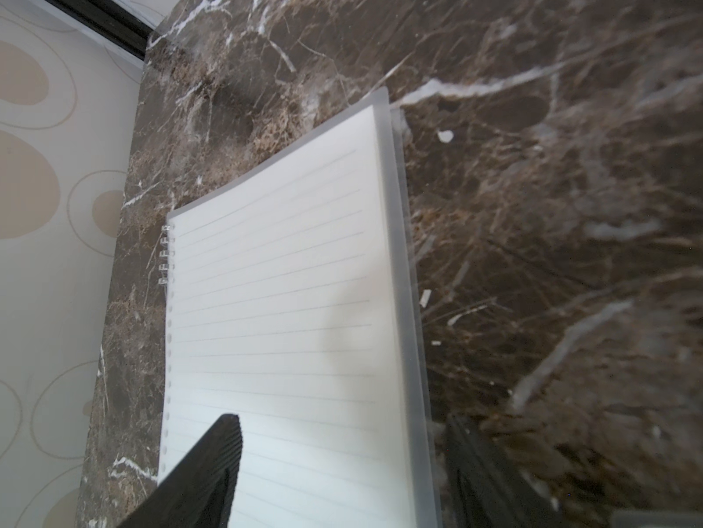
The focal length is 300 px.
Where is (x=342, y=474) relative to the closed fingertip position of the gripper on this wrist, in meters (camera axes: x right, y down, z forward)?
(0.000, 0.028, 0.022)

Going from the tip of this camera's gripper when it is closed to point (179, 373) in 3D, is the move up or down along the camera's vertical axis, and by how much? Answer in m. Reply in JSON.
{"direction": "down", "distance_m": 0.021}

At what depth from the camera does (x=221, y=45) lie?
233mm

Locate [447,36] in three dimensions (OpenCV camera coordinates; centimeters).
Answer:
(3.8, -8.6, 12.0)

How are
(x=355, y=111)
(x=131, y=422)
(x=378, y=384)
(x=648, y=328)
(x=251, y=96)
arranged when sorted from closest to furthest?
(x=648, y=328) → (x=378, y=384) → (x=355, y=111) → (x=251, y=96) → (x=131, y=422)

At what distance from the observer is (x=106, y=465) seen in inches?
10.07

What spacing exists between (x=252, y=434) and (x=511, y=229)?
0.482ft

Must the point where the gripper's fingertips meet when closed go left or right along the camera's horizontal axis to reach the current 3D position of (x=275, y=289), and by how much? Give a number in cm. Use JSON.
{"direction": "left", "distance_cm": 3.7}

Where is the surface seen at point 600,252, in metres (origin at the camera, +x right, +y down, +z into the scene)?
(0.069, -0.003, 0.085)

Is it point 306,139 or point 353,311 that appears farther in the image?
point 306,139

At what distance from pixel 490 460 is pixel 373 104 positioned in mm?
132

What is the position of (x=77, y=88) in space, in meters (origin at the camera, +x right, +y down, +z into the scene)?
(-0.328, -0.197, 0.340)

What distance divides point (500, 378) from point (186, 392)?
0.624ft

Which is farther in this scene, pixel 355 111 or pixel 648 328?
pixel 355 111

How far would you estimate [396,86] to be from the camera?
131 millimetres

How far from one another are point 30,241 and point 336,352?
0.39 m

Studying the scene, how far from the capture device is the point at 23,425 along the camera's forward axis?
297 millimetres

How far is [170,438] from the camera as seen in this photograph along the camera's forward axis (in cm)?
19.7

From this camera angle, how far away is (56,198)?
0.32 m

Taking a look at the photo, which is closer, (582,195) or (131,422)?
(582,195)

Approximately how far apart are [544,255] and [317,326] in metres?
0.09

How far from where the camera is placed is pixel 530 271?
0.307 feet

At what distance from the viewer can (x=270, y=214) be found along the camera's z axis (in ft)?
0.54

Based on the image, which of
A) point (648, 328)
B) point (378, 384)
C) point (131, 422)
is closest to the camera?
point (648, 328)

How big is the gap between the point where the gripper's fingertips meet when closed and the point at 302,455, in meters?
0.05

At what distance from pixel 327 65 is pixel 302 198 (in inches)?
2.73

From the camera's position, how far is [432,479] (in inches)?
3.97
